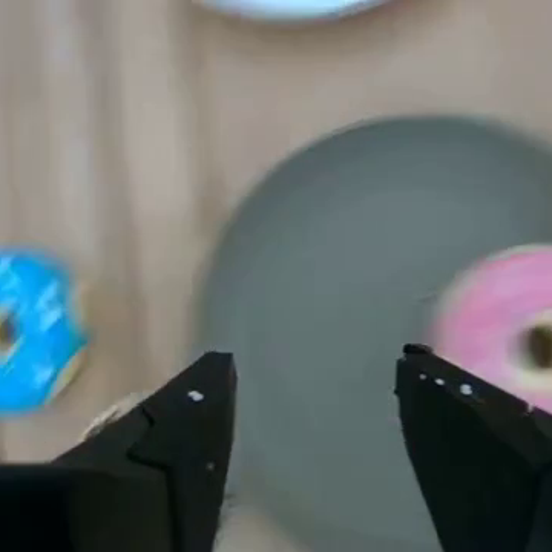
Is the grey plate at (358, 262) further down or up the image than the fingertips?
Up
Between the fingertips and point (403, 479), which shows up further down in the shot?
Point (403, 479)
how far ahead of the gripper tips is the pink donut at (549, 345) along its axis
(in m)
0.070 meters
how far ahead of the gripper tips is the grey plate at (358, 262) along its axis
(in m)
0.121 meters
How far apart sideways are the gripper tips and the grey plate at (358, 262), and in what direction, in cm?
Right: 3.1 centimeters
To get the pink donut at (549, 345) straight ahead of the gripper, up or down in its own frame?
Down
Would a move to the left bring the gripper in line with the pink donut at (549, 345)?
No
